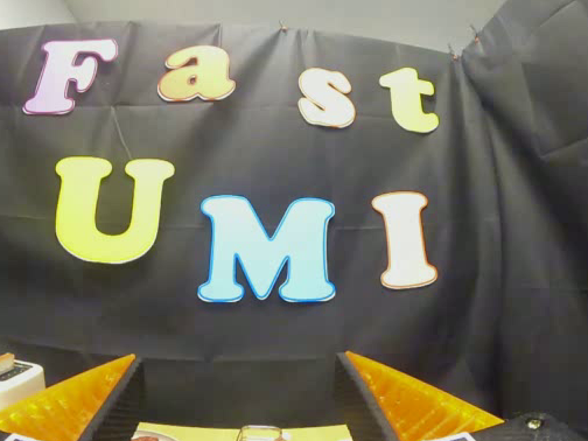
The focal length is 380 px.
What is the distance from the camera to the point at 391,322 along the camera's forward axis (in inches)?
35.34

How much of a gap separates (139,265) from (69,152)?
1.398 ft

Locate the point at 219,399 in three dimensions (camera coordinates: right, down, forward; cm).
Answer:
(-16.0, 48.6, 79.7)

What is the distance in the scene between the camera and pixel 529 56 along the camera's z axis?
84.4 cm

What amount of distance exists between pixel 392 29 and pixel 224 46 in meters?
1.618

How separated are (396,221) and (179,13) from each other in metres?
2.290

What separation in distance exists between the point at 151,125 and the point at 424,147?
0.781m

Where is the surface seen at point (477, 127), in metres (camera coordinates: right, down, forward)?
(0.582, -0.322, 1.065)

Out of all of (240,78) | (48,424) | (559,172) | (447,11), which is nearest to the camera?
(48,424)

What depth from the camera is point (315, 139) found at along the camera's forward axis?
1.014 metres

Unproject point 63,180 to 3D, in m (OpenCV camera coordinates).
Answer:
(-0.610, -0.122, 0.881)

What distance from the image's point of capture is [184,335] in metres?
0.828

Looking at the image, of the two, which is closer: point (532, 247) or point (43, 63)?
point (532, 247)

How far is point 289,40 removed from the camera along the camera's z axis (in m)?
1.122

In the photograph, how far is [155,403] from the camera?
773mm

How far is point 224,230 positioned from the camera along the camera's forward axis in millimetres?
901

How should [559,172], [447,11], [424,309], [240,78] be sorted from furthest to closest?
[447,11]
[240,78]
[424,309]
[559,172]

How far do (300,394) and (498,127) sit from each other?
101.5 cm

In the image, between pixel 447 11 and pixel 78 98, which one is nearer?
pixel 78 98

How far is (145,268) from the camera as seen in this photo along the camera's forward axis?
2.806 feet

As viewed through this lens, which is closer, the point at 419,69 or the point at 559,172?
the point at 559,172

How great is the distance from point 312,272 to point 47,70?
1.106m

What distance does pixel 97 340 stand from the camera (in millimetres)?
794
